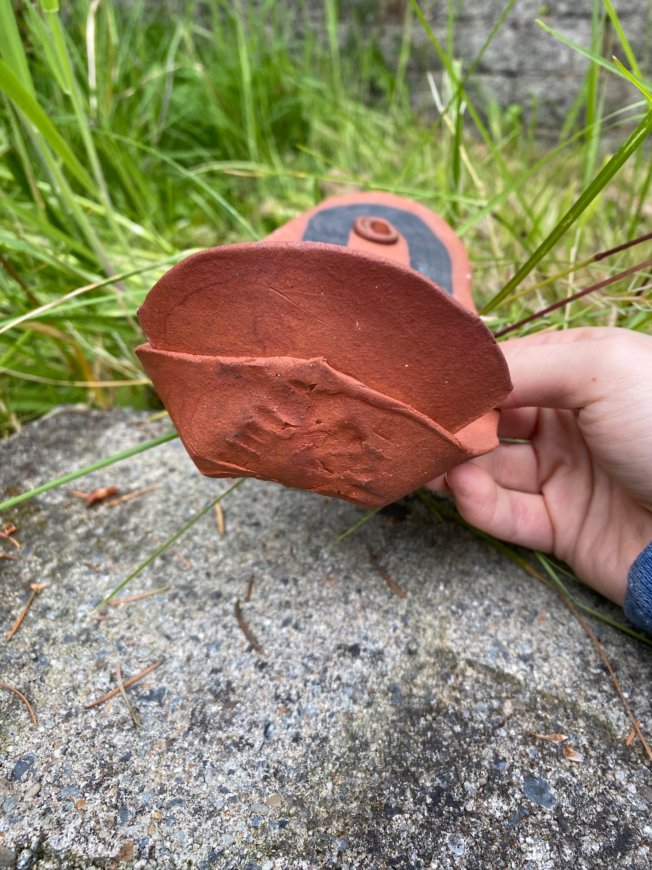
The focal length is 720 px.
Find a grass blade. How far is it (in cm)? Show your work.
Location: (170, 540)
Opposite edges: (95, 608), (245, 477)
Size in the image = sqrt((245 - 95)^2 + (608 - 477)^2) = 199 px
Actual size ≈ 6.0 cm
Distance from the camera = focal length * actual size / size in the image = 720 * 6.0 / 199 = 21.7 cm
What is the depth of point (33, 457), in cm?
28.1
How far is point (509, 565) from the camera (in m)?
0.244
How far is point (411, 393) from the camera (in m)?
0.168
